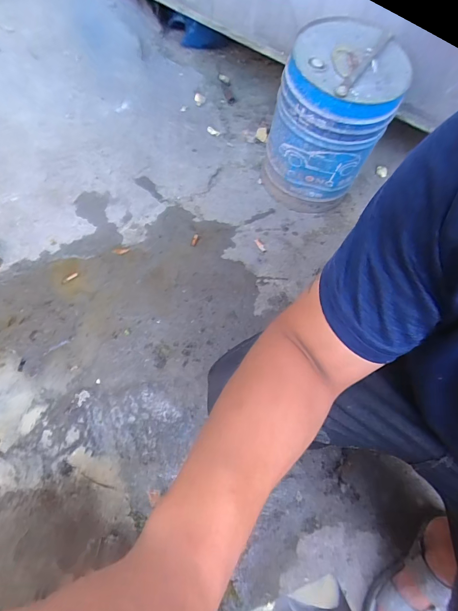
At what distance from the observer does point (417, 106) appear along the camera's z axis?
32.14 inches

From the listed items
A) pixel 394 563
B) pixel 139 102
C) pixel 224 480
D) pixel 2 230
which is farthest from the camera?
pixel 139 102

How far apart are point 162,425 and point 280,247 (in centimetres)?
54.6

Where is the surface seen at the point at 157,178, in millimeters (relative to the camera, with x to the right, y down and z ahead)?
(-204, -363, 966)

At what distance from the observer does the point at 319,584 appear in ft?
1.040

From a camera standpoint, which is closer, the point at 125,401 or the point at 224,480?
the point at 224,480

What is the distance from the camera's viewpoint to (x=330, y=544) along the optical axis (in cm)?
65.6

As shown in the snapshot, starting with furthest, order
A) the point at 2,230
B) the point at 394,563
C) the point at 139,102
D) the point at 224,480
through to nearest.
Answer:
the point at 139,102, the point at 2,230, the point at 394,563, the point at 224,480

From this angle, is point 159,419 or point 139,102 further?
point 139,102

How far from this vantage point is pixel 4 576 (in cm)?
62.5

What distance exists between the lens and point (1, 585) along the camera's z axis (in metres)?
0.621

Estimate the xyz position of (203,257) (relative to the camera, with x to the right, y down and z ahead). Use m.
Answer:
(-0.067, -0.127, 0.888)

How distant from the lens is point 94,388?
2.466 feet

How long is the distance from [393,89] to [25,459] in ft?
3.550

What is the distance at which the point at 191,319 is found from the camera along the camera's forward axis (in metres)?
0.819

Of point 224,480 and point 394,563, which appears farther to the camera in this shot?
point 394,563

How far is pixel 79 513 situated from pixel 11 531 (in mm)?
122

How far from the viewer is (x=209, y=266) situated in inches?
34.73

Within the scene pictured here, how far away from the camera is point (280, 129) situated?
31.46 inches

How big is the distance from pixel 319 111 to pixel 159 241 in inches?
19.23

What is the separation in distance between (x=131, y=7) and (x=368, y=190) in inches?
40.22

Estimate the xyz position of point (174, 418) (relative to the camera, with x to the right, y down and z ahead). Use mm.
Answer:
(-117, 242, 725)

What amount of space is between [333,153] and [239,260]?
337 mm
